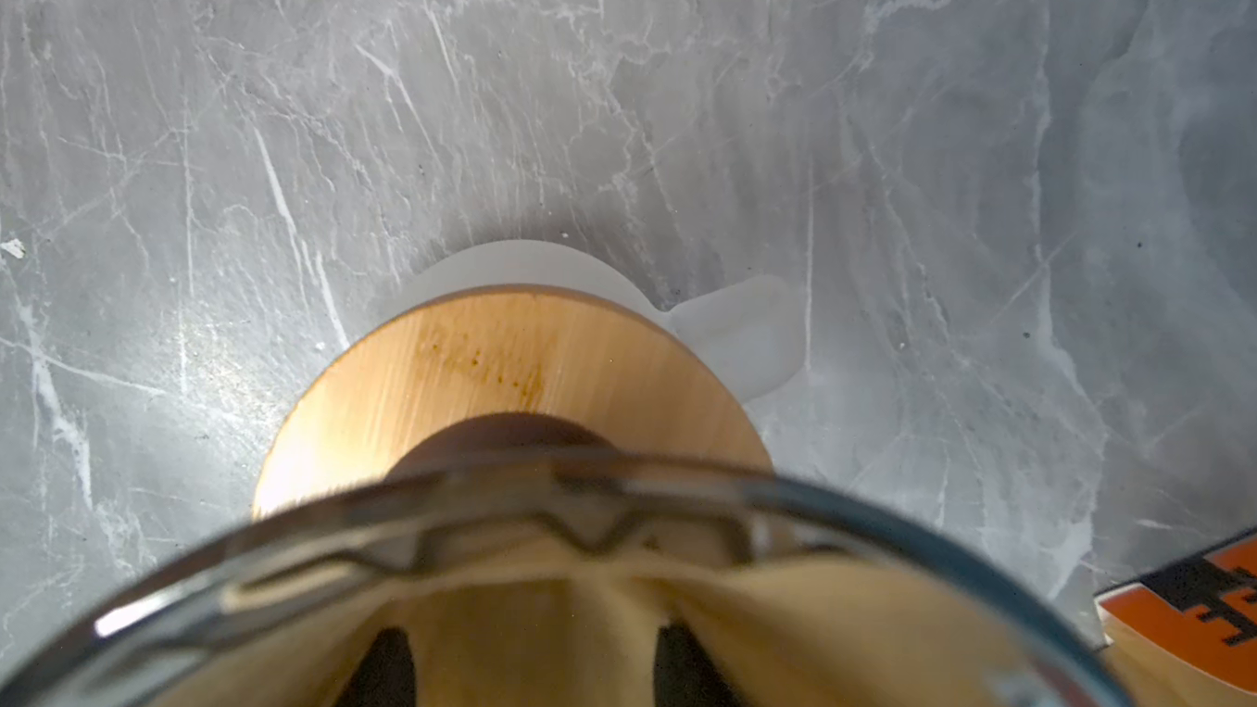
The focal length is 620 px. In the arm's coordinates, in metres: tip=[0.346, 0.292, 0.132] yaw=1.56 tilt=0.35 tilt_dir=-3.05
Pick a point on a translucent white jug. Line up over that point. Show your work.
Translucent white jug: at (744, 323)
Where the gripper would land: (550, 417)
Error right in the image ≈ 0.063 m
Error up in the image ≈ 0.031 m
Image right, in the arm's axes = (cos(yaw), sin(yaw)) = (cos(1.56), sin(1.56)) = (0.011, 1.000)
Image up, in the arm's axes = (-sin(yaw), cos(yaw)) = (-1.000, 0.011)
Move = error right × image right + error up × image up = 0.063 × (0.011, 1.000) + 0.031 × (-1.000, 0.011) = (-0.030, 0.063) m
Goal = tip + move = (0.346, 0.292) + (-0.030, 0.063) = (0.316, 0.355) m
Distance to move = √((-0.030)² + 0.063²) = 0.070 m
Already lined up (within 0.02 m)? 0.070 ≥ 0.02, so no
